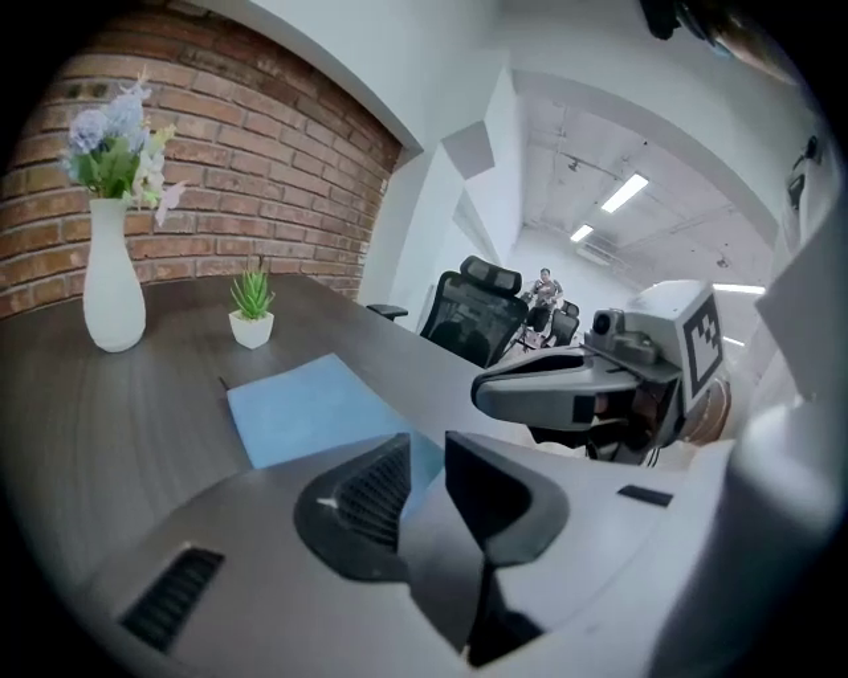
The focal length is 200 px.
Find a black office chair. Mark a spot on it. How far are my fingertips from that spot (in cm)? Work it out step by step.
Where the fingertips would meet: at (439, 430), depth ≈ 11.0 cm
Black office chair: at (472, 310), depth ≈ 110.3 cm
Ahead = object depth - fingertip depth = 110.3 - 11.0 = 99.3 cm
Right of the fingertips ≈ 25.5 cm
Down from the fingertips ≈ -21.3 cm
Total distance = √(ahead² + right² + down²) = √(99.3² + 25.5² + (-21.3)²) = 104.7 cm
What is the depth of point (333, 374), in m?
0.271
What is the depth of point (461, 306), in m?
1.117
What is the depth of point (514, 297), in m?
1.063
